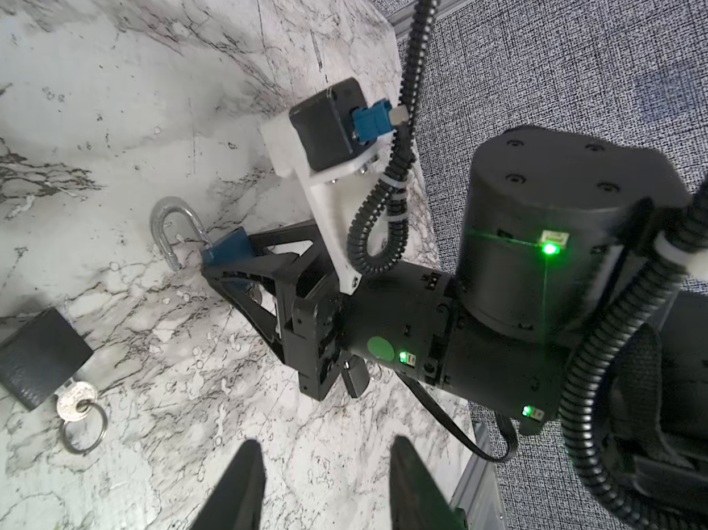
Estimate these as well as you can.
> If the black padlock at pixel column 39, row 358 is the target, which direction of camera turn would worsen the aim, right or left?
Right.
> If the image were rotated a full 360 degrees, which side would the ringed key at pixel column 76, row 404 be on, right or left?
Left.
